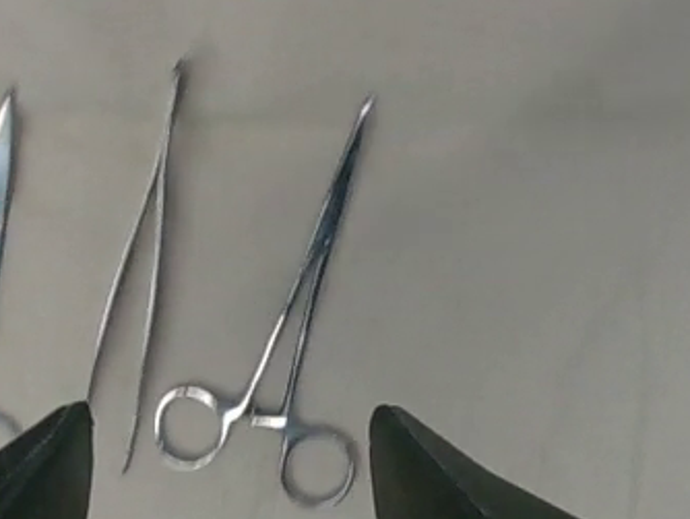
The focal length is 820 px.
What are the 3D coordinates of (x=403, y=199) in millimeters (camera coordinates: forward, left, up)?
(233, -16, 16)

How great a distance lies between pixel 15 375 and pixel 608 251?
18.5cm

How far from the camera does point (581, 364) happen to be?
9.57 inches

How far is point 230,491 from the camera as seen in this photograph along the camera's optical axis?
0.261 metres

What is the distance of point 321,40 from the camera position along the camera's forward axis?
222mm

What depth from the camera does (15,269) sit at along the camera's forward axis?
0.245 m

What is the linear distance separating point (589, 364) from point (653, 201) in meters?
0.049

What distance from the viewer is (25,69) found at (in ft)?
0.749

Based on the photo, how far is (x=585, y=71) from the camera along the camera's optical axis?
22.1 centimetres

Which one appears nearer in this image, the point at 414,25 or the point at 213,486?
the point at 414,25

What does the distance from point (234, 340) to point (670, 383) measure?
0.127 metres

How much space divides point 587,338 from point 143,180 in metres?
0.135

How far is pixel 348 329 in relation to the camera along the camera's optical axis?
0.801 feet

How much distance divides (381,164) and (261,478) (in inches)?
4.24

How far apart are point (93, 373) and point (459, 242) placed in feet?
0.396

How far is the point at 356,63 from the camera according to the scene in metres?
0.224

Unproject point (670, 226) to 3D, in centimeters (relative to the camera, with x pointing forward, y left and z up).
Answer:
(23.1, -8.6, 0.8)

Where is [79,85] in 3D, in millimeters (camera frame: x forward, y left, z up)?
(229, 76, 50)

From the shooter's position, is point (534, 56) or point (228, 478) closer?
point (534, 56)

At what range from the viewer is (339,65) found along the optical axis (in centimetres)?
22.4

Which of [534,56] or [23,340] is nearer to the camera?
[534,56]
